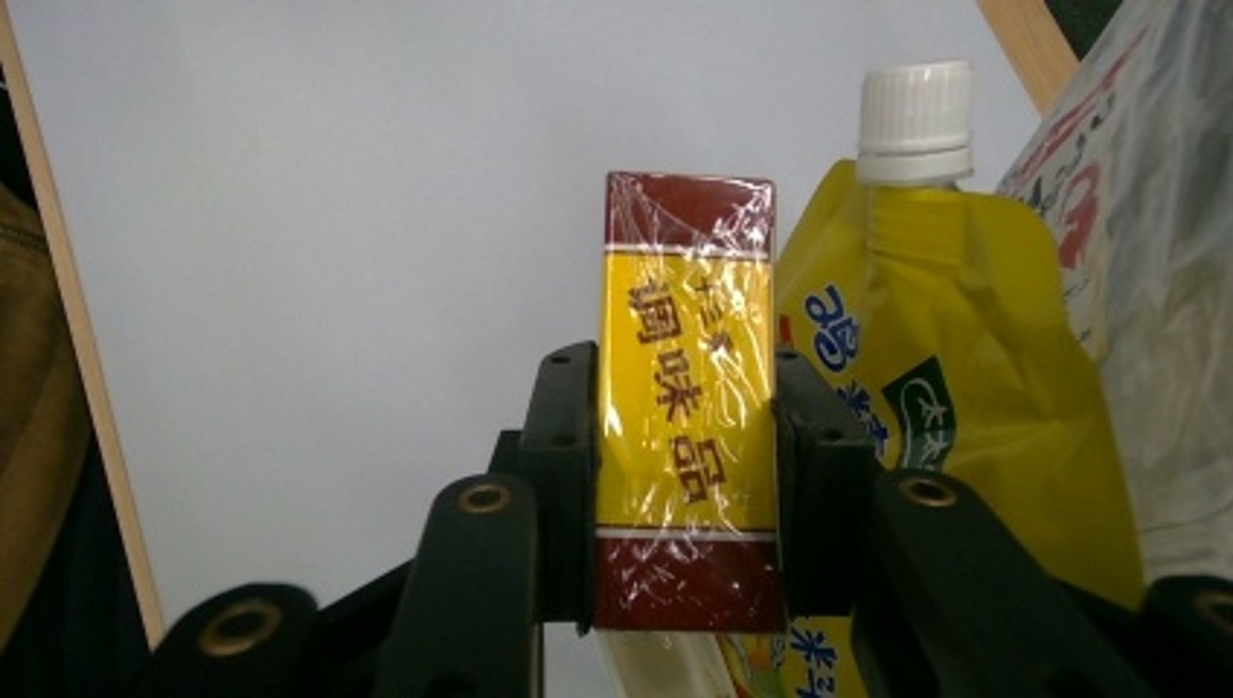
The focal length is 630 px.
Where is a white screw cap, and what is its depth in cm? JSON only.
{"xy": [914, 149], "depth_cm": 11.7}
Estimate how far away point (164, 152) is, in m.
0.29
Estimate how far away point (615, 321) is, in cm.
9.4
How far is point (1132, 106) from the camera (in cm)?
13.7
